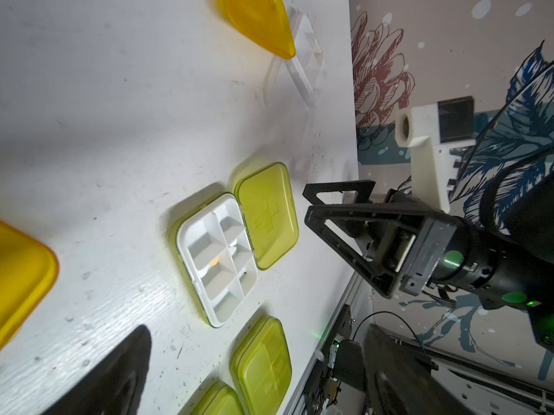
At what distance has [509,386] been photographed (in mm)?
602

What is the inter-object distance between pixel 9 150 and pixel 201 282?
0.132 meters

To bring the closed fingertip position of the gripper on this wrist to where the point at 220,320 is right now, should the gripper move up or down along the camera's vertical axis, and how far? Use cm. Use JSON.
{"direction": "down", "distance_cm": 4.3}

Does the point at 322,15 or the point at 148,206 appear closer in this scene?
the point at 148,206

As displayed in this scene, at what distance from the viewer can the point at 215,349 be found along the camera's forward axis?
0.213 meters

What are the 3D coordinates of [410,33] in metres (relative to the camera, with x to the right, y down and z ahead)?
(0.254, -0.315, 0.470)

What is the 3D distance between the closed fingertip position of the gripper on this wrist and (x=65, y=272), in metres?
0.109

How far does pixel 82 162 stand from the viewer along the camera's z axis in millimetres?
120

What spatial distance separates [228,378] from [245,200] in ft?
0.548

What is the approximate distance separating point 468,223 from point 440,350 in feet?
2.060

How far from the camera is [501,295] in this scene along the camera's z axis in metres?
0.215

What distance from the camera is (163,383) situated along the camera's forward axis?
171mm

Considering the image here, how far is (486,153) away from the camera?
46.4 cm

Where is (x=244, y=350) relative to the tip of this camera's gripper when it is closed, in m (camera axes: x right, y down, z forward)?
(-0.024, 0.084, 0.136)

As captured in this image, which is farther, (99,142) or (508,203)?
(508,203)

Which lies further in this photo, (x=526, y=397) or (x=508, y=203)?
(x=526, y=397)

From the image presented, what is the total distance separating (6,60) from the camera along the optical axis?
0.094 meters

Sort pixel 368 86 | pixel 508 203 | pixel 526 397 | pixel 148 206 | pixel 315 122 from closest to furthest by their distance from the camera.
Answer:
1. pixel 148 206
2. pixel 315 122
3. pixel 508 203
4. pixel 368 86
5. pixel 526 397

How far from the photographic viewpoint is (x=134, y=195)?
145 mm

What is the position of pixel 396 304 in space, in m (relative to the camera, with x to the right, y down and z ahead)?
(0.333, 0.258, 0.704)

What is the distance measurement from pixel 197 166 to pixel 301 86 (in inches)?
7.68

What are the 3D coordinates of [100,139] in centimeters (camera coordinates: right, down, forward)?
(-10.4, -3.8, 12.7)

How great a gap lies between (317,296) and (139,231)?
32.3cm

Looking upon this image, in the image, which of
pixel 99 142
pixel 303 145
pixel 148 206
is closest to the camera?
pixel 99 142

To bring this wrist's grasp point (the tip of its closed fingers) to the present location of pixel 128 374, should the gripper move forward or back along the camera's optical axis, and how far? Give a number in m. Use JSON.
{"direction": "back", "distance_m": 0.021}

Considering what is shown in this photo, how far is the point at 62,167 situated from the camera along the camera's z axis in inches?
4.43

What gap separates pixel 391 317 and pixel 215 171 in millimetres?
733
